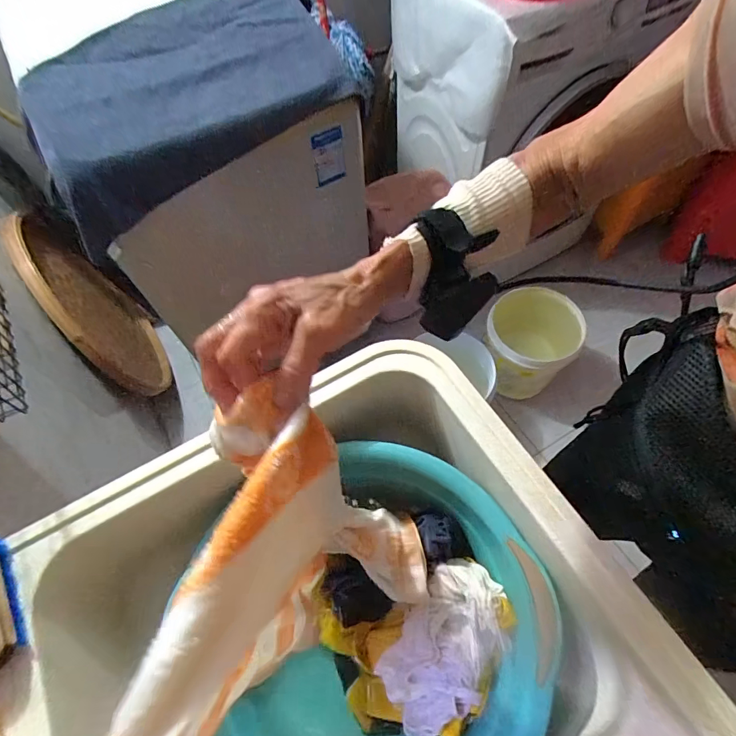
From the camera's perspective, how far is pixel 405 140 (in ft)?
3.909

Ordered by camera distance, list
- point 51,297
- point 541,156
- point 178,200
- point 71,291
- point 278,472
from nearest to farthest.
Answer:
1. point 278,472
2. point 541,156
3. point 178,200
4. point 51,297
5. point 71,291

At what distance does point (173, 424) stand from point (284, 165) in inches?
30.81

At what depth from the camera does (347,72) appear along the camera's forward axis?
118.3cm

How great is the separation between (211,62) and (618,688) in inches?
39.48

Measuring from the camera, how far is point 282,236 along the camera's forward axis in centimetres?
110.4

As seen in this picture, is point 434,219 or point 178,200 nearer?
point 434,219

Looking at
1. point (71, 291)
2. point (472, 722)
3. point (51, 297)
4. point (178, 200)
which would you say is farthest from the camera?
point (71, 291)

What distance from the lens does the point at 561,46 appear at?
0.909 metres

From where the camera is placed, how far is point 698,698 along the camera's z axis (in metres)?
0.328

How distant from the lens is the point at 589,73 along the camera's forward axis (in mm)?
1000

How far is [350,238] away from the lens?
1.229 metres

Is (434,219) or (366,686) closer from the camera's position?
(434,219)

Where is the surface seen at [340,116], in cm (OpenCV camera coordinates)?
(-5.0, -46.4, 78.6)

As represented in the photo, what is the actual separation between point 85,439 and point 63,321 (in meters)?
0.305

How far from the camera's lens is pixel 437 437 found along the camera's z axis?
58.0 centimetres

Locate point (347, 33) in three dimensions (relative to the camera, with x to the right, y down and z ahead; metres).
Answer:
(-0.057, -0.958, 1.232)

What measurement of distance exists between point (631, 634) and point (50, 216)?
150.1 centimetres

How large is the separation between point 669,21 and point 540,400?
96.9 centimetres

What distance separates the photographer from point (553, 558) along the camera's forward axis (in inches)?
16.83

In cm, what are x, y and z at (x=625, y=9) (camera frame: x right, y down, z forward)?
(55.6, -76.9, 91.8)

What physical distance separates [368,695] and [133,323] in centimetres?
132.1

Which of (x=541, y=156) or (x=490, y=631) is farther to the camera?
(x=490, y=631)
